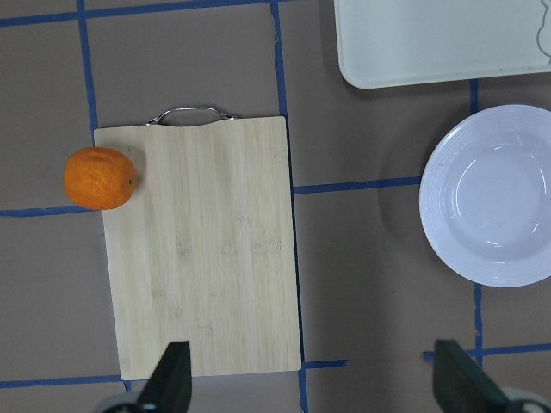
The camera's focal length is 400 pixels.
| the surface at [358, 366] camera range | 543 mm |
| the surface at [208, 31]–the surface at [468, 15] distance | 322 mm |
| the surface at [311, 244] depth value | 526 mm |
| measured distance the surface at [311, 244] to the surface at [358, 366] | 182 mm |
| the surface at [272, 46] range from camera | 497 mm |
| the surface at [468, 15] observed depth | 491 mm |
